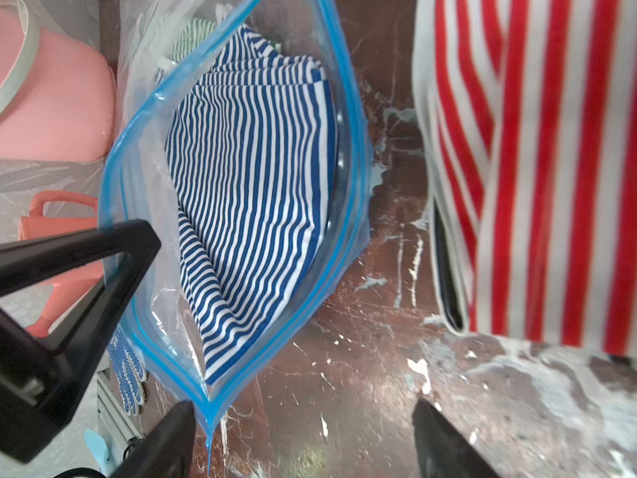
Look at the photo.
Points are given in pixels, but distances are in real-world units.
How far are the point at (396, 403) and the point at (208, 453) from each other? 9.8 inches
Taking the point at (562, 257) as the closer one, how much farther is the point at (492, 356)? 2.1 inches
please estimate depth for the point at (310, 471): 8.8 inches
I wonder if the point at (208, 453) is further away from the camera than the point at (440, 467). yes
